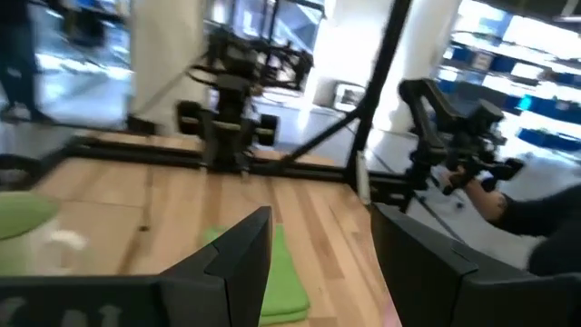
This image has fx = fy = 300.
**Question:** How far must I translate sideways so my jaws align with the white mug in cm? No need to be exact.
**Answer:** 27 to the left

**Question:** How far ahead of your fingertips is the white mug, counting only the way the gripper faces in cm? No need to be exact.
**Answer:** 15

